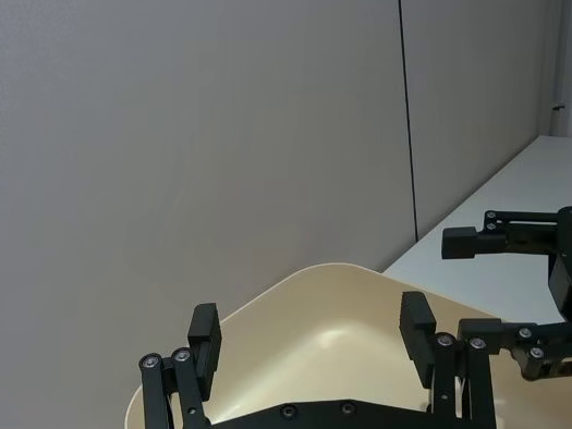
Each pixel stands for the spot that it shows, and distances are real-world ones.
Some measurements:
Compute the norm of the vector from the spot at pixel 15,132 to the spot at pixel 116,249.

9.2 centimetres

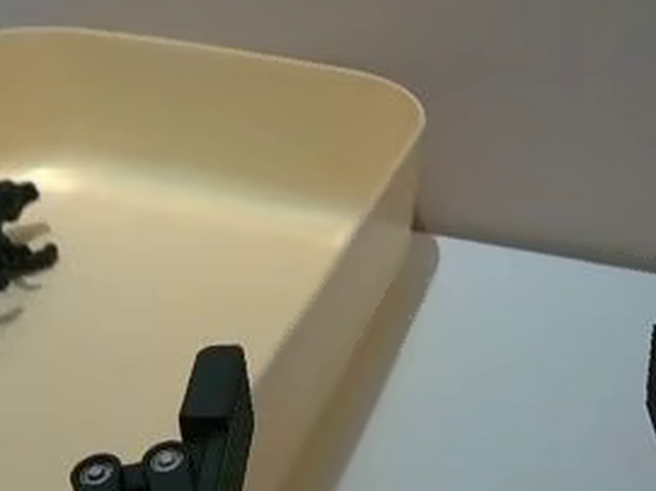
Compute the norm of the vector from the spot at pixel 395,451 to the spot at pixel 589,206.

17.1 centimetres

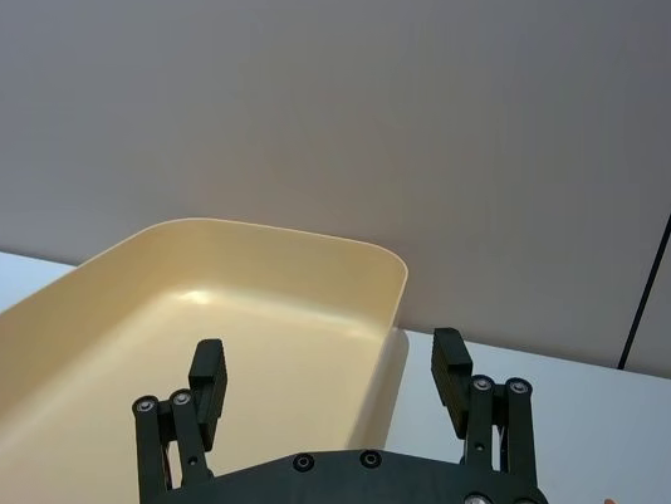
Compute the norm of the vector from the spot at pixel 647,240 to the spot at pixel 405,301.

20.1 centimetres

